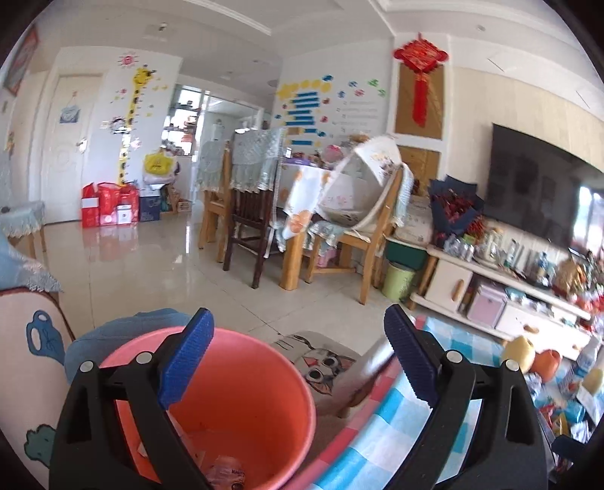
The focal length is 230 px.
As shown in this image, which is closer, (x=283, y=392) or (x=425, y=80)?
(x=283, y=392)

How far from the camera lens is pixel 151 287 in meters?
1.19

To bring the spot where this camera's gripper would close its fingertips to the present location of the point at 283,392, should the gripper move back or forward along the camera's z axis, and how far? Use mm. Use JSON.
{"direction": "forward", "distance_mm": 86}

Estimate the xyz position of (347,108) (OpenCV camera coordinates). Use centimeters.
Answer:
(46.2, -129.4, 187.1)

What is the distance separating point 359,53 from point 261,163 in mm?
1789

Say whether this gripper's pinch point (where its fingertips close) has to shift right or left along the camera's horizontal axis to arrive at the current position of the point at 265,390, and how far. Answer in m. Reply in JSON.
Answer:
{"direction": "left", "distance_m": 0.039}

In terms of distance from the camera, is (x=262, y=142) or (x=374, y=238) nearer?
(x=262, y=142)

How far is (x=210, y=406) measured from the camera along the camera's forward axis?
0.25 meters

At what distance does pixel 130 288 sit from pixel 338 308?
128.9 centimetres

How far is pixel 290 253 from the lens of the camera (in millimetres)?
1404

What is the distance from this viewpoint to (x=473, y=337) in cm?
37.9

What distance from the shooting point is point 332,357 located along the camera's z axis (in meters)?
0.56

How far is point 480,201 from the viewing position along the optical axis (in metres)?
1.19

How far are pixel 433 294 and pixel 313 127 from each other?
1892 millimetres

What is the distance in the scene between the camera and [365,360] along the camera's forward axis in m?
0.31

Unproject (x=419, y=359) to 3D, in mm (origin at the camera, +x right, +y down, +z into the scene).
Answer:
(46, 44, 72)

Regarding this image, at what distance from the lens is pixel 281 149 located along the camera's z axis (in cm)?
111.0

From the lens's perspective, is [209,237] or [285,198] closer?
[285,198]

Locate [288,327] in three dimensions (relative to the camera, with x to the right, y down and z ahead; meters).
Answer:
(-0.050, 0.404, 1.101)

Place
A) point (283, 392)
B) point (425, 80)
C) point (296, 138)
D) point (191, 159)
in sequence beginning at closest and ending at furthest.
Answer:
1. point (283, 392)
2. point (425, 80)
3. point (296, 138)
4. point (191, 159)

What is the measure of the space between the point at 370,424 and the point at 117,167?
129.18 inches

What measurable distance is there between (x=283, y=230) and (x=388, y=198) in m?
0.63

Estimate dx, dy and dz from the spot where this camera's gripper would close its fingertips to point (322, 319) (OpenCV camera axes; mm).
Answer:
(135, 365, 1089)

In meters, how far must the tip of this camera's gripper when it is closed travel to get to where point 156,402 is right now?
0.09

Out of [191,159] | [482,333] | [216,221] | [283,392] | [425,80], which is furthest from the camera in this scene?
[191,159]

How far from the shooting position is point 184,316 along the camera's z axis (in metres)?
0.34

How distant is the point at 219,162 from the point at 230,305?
96.1cm
